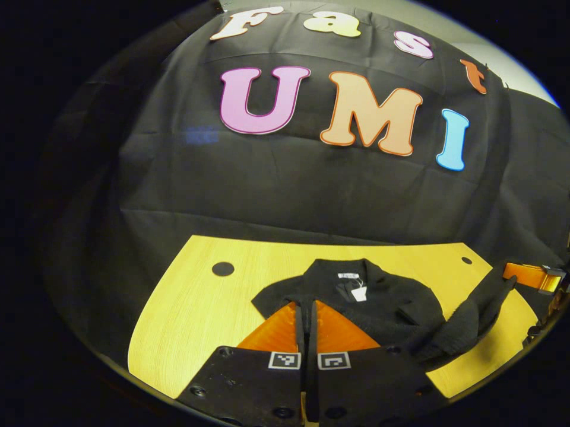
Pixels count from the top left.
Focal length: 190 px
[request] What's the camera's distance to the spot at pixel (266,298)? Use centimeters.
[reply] about 31.1 cm
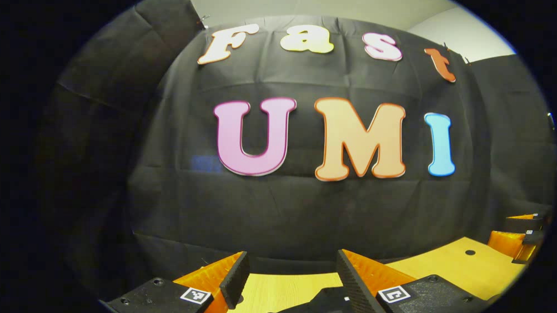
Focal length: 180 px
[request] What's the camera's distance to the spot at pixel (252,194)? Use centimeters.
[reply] about 54.7 cm
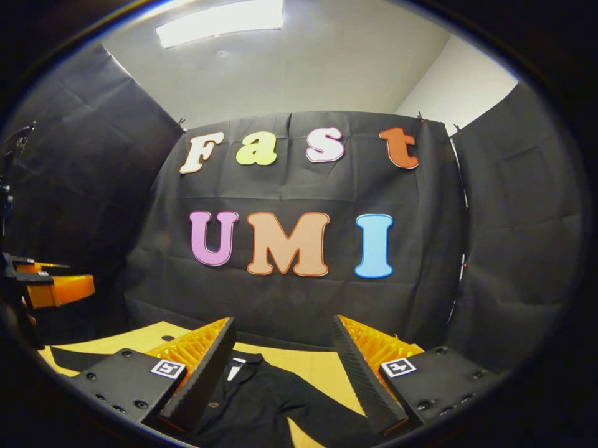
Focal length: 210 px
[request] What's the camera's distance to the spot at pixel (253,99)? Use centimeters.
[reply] about 185.8 cm
